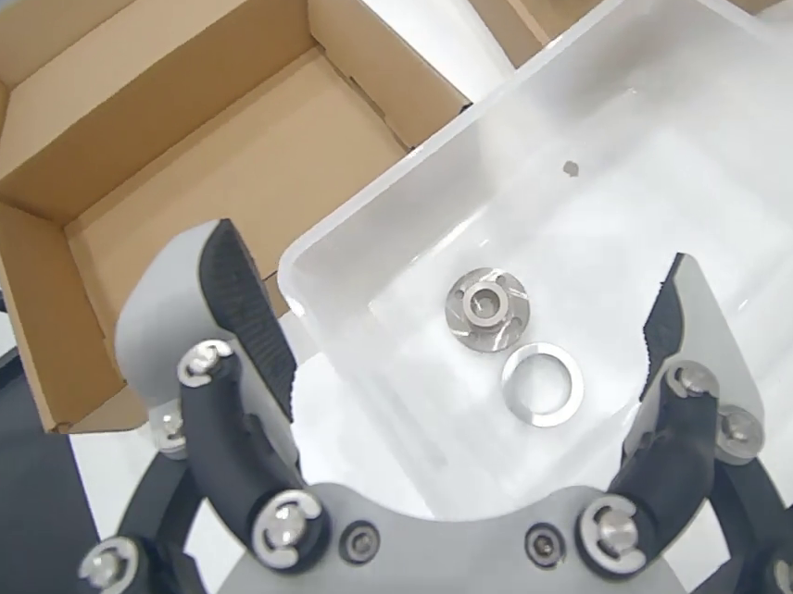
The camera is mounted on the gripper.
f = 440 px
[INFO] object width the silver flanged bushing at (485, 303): 6 cm
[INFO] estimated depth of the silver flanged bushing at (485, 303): 30 cm
